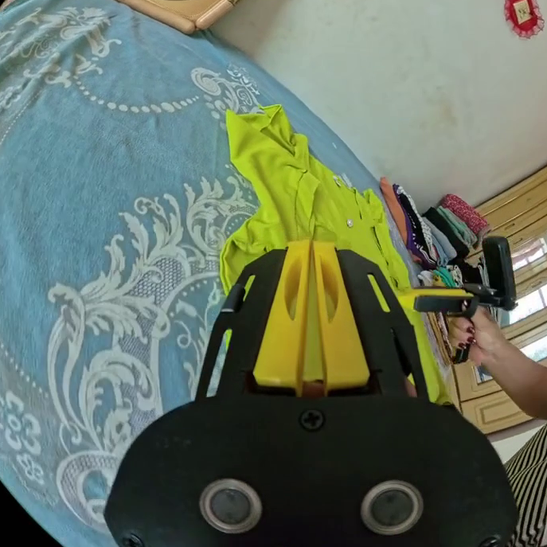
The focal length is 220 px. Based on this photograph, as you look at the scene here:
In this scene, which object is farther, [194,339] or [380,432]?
[194,339]

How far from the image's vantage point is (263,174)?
303 millimetres

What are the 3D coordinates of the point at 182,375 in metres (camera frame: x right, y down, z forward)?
(-0.075, 0.082, 0.165)

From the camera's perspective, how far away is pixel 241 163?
0.957 feet

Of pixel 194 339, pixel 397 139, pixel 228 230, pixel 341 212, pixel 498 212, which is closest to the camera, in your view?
pixel 194 339

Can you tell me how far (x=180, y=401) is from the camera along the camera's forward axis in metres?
0.15

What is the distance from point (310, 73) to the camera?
583 mm

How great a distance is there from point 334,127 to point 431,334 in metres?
0.95

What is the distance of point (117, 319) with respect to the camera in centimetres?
14.7

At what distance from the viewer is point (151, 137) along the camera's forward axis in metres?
0.22

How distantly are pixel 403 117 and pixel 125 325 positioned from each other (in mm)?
1181

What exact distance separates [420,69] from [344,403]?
3.640 ft

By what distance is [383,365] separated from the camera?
0.205ft

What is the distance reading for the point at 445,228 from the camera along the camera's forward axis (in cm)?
118.9

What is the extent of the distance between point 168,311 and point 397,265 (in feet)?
2.19

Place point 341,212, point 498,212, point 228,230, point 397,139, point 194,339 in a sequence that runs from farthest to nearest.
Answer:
point 498,212 > point 397,139 > point 341,212 > point 228,230 > point 194,339

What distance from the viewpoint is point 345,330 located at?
0.07m

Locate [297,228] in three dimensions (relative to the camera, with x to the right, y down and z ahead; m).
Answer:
(0.035, -0.067, 0.325)

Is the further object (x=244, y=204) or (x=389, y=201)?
(x=389, y=201)

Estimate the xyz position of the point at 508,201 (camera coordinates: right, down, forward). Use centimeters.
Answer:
(205.9, -59.9, 117.3)

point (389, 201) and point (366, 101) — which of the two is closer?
point (366, 101)

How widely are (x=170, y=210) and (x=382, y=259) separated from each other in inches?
21.97

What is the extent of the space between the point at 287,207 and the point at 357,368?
0.29 meters
